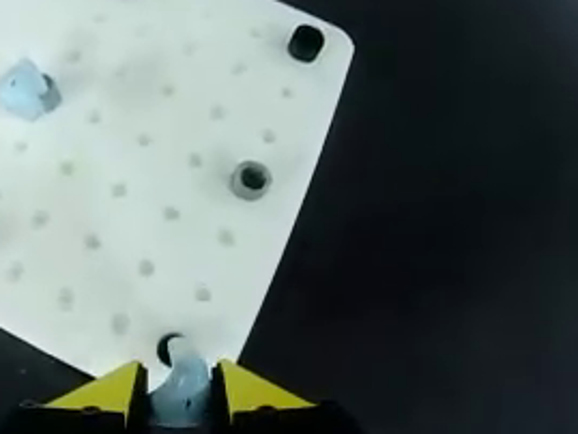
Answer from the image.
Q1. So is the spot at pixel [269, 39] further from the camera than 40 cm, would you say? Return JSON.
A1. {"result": false}

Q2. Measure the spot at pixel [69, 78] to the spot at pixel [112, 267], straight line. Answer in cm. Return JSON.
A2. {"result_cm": 7.2}

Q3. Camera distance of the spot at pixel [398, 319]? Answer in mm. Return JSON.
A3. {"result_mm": 169}

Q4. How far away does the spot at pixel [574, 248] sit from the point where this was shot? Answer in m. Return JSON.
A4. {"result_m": 0.202}

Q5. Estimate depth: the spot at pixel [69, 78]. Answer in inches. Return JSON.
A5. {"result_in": 5.8}

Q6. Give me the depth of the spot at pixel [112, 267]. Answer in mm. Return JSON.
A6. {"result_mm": 141}

